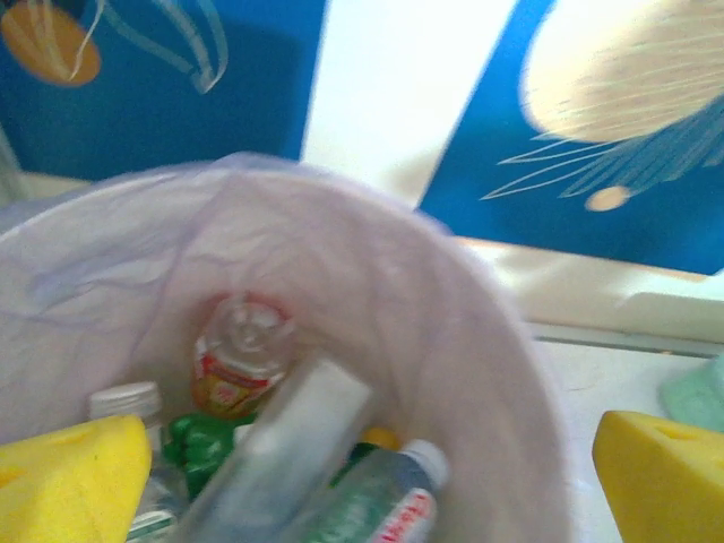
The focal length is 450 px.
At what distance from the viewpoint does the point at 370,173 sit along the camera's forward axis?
1.379 ft

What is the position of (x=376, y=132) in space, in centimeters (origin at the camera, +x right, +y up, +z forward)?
(1.2, 11.9, 38.4)

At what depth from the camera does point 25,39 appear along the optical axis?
0.312 metres

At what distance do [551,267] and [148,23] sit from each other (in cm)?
47.8

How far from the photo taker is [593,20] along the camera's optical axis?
0.311m

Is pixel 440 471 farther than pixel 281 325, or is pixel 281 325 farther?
pixel 281 325

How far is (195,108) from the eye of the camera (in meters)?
0.360

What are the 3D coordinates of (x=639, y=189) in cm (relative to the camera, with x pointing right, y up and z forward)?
(27.8, 8.2, 44.3)

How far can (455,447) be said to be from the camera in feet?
0.880

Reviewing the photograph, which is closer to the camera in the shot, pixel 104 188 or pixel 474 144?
pixel 104 188

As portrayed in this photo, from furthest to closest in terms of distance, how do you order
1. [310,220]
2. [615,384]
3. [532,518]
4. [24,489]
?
[615,384] → [310,220] → [532,518] → [24,489]

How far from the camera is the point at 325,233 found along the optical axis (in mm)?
265

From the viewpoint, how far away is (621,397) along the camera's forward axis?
577mm

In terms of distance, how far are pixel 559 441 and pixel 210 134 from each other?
13.56 inches

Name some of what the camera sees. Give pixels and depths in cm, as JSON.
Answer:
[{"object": "bin", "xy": [485, 339], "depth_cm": 23.2}]

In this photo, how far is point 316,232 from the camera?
266mm

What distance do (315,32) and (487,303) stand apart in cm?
22.7

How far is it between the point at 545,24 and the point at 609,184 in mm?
191
